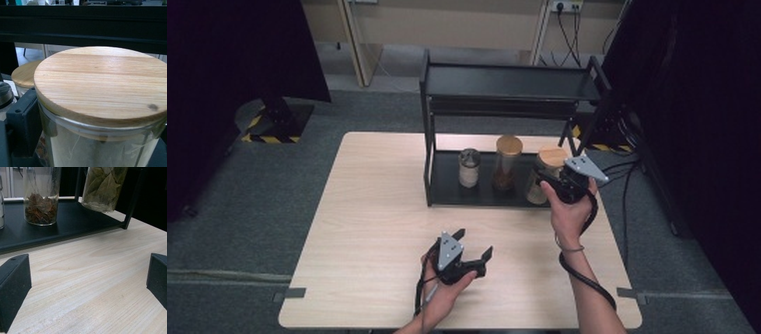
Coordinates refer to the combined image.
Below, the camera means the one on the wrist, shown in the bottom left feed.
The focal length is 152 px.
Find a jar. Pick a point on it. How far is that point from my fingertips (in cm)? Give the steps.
Where the fingertips would meet: pixel (89, 260), depth ≈ 11.4 cm
Jar: pixel (102, 187), depth ≈ 25.5 cm
Forward = object depth - fingertip depth = 25.5 - 11.4 = 14.1 cm
Right of the fingertips ≈ 3.4 cm
Down from the fingertips ≈ -11.4 cm
Distance = sqrt(forward^2 + right^2 + down^2) = sqrt(14.1^2 + 3.4^2 + (-11.4)^2) = 18.4 cm
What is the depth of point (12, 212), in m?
0.325
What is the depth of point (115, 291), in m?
0.183
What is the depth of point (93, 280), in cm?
19.3
